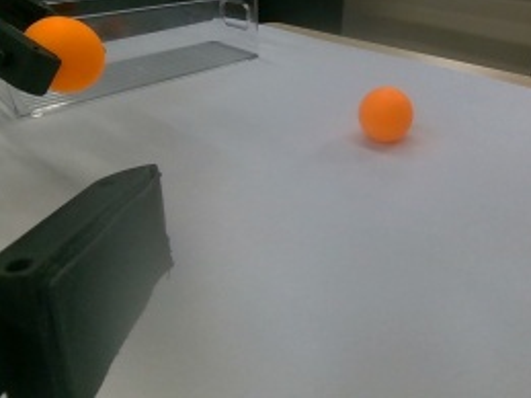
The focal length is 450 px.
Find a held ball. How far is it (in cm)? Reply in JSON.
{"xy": [66, 52], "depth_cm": 22.2}
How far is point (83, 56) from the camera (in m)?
0.226
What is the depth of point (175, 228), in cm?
24.0
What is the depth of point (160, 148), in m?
0.318
